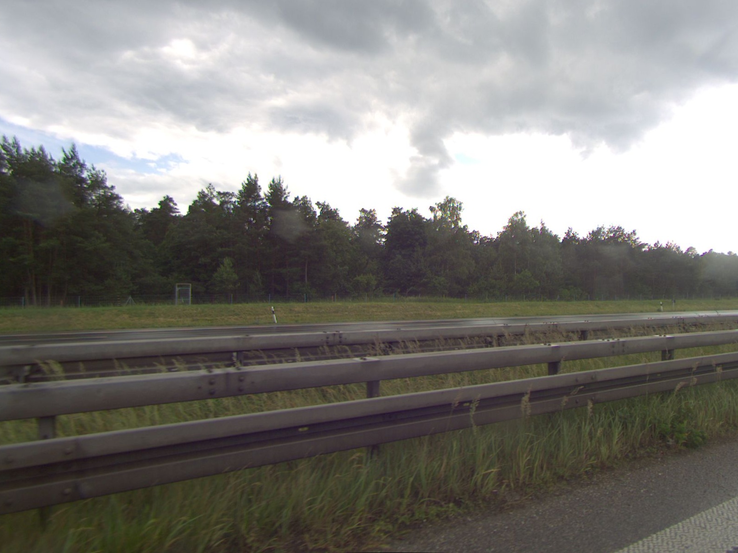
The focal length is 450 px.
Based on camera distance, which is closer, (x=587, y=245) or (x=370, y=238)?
(x=370, y=238)

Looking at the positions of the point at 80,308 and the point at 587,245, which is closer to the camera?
the point at 80,308

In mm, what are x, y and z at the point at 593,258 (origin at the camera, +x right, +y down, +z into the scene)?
(36336, -2782, 71462)

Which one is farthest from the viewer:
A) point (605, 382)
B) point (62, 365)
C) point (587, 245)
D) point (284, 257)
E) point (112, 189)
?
point (587, 245)

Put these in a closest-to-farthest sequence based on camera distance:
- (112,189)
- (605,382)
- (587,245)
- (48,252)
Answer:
(605,382) < (48,252) < (112,189) < (587,245)

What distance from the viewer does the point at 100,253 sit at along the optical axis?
4408 centimetres

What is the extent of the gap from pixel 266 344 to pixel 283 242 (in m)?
47.4

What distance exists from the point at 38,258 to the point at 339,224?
3512cm

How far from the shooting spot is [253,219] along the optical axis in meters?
54.7

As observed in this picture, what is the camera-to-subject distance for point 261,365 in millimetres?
5514

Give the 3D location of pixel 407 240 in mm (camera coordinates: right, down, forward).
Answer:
(5866, -5106, 67150)

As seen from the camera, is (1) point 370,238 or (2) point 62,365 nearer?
(2) point 62,365

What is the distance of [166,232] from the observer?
78.6 meters

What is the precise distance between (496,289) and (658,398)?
58.2 metres

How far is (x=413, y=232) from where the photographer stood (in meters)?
66.7

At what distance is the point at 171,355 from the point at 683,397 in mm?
5689

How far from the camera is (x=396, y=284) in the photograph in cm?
6206

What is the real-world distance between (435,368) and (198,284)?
46.7 m

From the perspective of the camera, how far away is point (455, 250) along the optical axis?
6206cm

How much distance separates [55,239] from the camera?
124 ft

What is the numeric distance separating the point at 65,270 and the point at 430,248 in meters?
42.4

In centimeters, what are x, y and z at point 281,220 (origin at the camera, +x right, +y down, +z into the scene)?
(-1005, -615, 5309)

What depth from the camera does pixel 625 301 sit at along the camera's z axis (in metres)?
56.8
